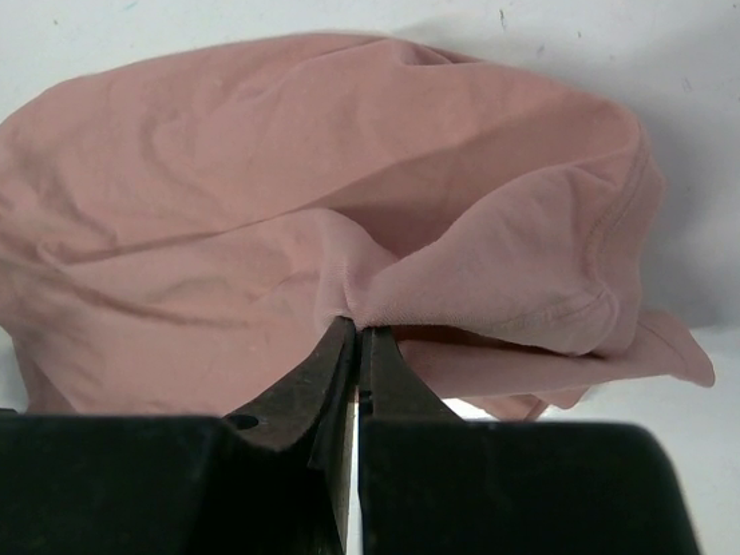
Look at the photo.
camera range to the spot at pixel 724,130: 249 mm
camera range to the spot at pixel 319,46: 333 mm
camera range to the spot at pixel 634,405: 282 mm
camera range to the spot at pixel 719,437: 266 mm
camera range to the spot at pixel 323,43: 332 mm
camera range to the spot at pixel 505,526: 30 mm
